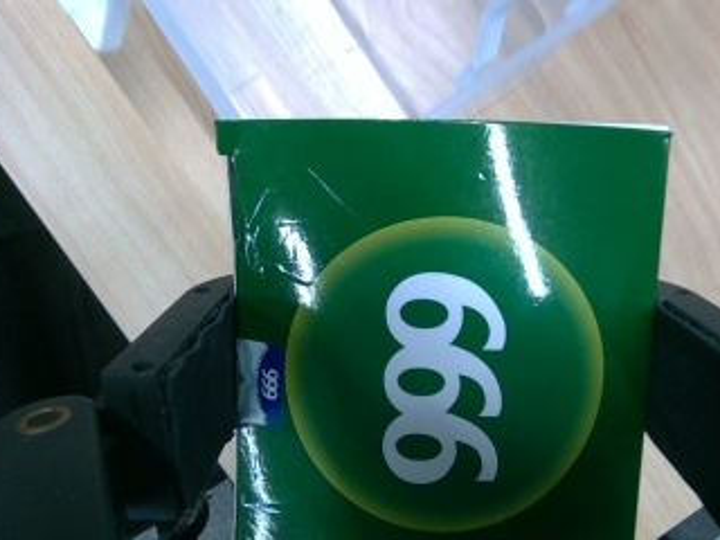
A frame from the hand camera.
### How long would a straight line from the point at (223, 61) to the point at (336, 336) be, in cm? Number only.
26.3

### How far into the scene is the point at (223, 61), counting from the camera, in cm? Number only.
29.5

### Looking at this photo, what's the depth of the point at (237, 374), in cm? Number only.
8.8

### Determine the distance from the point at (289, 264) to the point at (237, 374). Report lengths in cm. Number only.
2.2

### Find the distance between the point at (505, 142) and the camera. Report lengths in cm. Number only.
7.8

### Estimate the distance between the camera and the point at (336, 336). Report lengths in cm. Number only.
8.4

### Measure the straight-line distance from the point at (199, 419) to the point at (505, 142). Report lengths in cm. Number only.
6.4

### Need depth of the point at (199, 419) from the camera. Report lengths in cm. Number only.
7.4

